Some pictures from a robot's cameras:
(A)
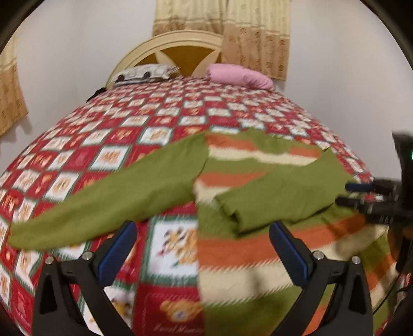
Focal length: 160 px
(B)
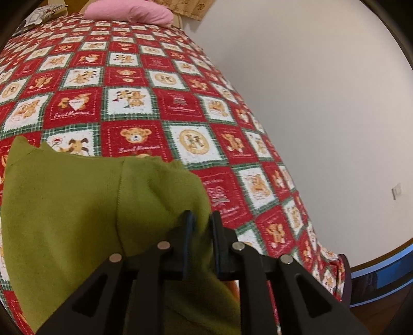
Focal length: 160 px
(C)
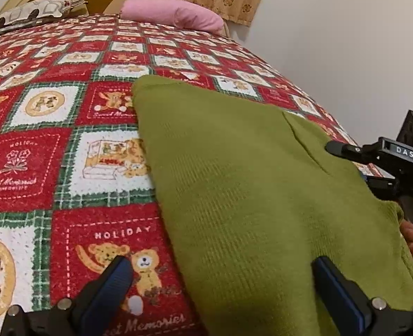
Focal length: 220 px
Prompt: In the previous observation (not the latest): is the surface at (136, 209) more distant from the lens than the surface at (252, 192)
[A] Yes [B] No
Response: [B] No

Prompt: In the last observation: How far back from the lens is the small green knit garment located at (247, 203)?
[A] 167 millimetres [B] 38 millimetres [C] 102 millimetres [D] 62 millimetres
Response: [C] 102 millimetres

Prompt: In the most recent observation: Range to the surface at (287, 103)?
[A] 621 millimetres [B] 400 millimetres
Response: [B] 400 millimetres

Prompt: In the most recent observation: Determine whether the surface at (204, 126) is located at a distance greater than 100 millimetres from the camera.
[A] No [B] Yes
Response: [B] Yes

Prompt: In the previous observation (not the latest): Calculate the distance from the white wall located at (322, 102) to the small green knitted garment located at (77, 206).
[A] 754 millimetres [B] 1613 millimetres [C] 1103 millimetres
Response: [C] 1103 millimetres

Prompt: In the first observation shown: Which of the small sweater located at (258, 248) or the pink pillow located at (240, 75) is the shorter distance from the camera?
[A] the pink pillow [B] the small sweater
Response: [B] the small sweater

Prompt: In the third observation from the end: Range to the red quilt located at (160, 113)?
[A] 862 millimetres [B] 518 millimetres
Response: [B] 518 millimetres

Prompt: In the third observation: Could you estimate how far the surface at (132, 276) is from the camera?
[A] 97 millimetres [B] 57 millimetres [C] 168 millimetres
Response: [A] 97 millimetres

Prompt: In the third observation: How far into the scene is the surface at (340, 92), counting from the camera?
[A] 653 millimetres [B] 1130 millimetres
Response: [B] 1130 millimetres

